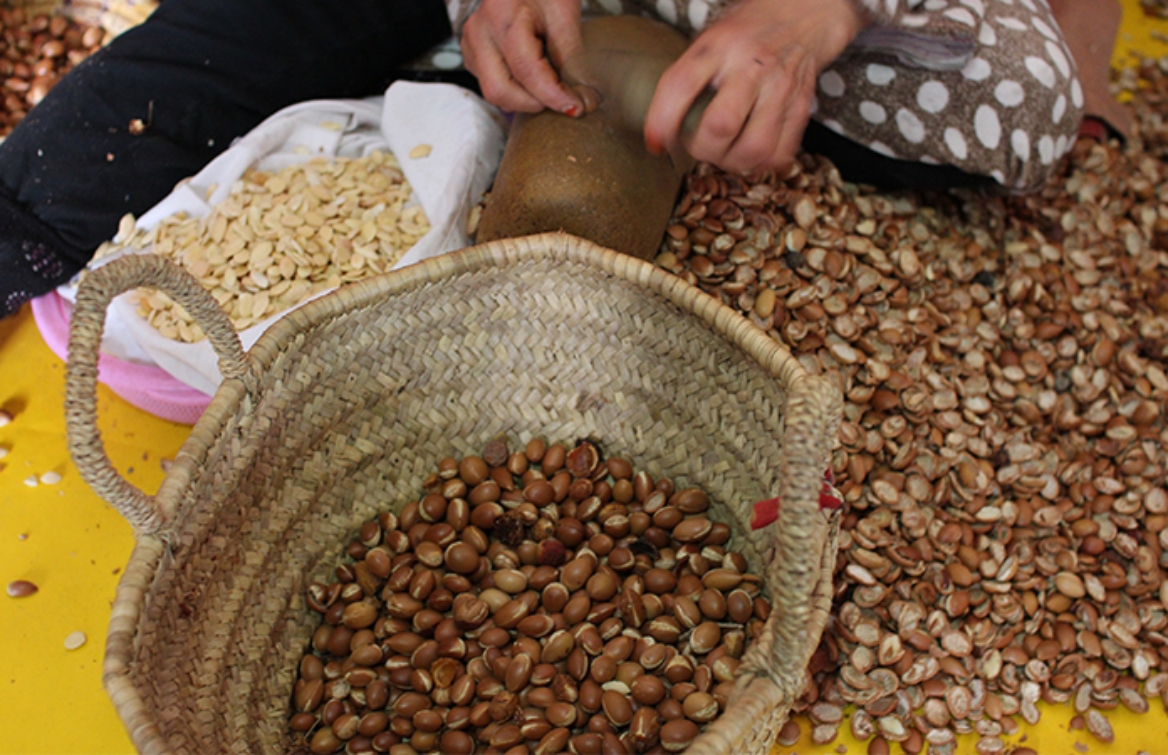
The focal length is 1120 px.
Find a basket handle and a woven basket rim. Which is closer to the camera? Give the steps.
Basket handle: pixel (89, 353), depth ~ 50.3 cm
Woven basket rim: pixel (479, 262), depth ~ 66.1 cm
Comparison: 50.3 < 66.1
Answer: basket handle
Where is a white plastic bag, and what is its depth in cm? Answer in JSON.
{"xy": [331, 136], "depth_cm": 87.7}
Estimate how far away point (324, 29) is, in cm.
90.3
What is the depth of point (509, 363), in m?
0.722
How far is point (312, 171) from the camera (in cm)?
82.9
